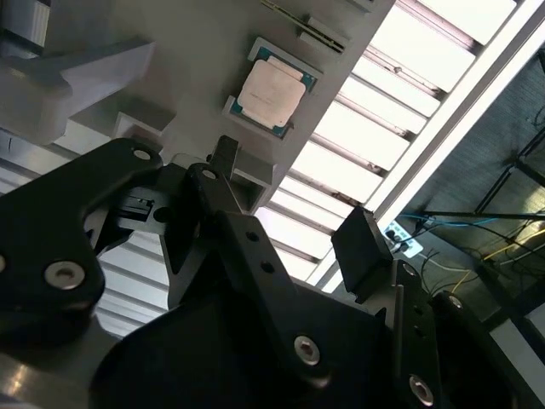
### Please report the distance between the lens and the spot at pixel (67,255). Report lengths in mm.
62 mm.

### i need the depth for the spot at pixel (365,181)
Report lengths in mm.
Roughly 316 mm.

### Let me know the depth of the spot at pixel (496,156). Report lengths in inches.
About 46.2 in from the camera.

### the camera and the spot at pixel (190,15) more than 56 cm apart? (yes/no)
No.

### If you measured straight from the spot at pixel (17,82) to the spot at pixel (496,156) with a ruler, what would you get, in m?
That's roughly 1.373 m.

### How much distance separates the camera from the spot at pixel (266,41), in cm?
Approximately 24.0 cm.

